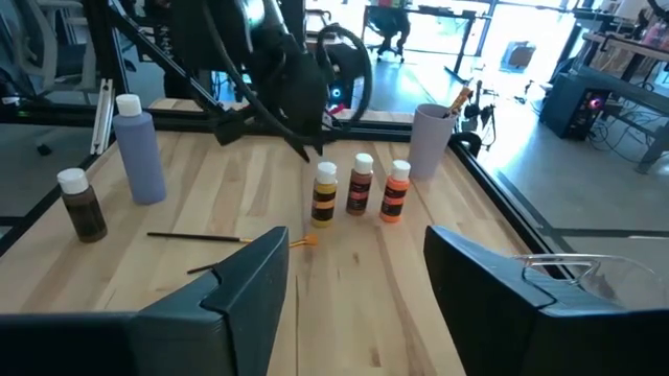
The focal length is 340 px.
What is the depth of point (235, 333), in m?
0.062
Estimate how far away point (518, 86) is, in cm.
366.5
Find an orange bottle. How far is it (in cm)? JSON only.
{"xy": [398, 179], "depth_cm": 50.4}
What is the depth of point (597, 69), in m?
3.258
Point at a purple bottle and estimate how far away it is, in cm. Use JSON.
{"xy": [133, 120], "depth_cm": 45.6}
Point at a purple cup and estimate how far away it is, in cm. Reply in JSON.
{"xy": [433, 126], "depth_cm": 60.5}
